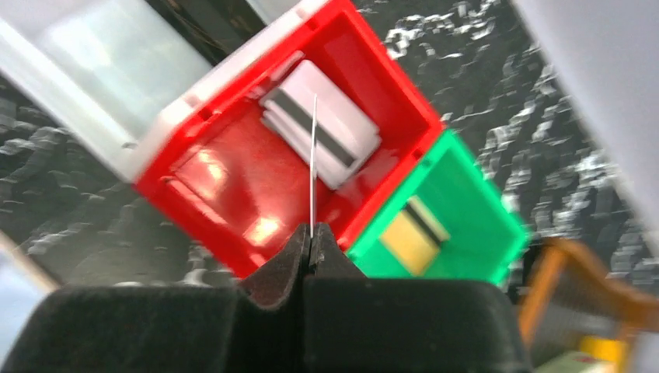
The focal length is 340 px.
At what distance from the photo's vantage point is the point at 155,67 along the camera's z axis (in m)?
0.248

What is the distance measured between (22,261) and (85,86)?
0.122 m

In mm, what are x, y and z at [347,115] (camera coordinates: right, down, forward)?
(15, -62, 279)

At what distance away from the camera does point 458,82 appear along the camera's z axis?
35.7 centimetres

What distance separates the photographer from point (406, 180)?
23.3 centimetres

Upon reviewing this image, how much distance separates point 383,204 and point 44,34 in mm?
251

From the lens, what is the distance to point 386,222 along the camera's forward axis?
22.4 centimetres

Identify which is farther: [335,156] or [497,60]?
[497,60]

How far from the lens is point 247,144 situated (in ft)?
0.880

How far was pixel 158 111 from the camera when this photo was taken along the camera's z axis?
24.7 centimetres

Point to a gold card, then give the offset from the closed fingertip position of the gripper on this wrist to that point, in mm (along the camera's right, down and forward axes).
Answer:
(408, 237), offset (81, 27, 168)

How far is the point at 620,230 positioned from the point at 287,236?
1.479 ft

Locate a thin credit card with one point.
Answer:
[313, 163]

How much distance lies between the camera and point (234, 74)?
0.194m

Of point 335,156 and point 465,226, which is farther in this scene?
point 465,226

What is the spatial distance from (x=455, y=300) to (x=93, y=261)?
267 millimetres

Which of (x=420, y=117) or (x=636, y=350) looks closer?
(x=420, y=117)

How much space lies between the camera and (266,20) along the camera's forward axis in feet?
0.893

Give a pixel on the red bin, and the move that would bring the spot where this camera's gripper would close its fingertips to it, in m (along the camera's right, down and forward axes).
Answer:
(234, 163), offset (-0.067, -0.038, 0.115)

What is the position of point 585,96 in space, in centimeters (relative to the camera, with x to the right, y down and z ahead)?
(33.1, -12.1, 43.1)

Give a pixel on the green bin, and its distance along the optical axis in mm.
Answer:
[466, 225], 309 mm
